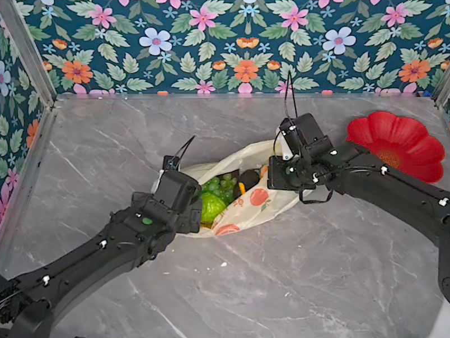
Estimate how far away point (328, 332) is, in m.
0.823
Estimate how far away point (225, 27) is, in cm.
108.7
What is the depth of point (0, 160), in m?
1.033
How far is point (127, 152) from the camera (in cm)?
110.8
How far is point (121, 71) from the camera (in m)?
1.202
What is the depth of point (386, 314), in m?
0.843
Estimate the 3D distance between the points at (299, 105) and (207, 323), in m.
0.662
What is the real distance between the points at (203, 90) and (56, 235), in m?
0.578
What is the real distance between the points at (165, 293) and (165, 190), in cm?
32.1
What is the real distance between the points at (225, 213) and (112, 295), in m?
0.294
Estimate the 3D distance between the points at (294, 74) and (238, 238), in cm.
52.5
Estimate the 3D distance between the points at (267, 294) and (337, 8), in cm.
71.4
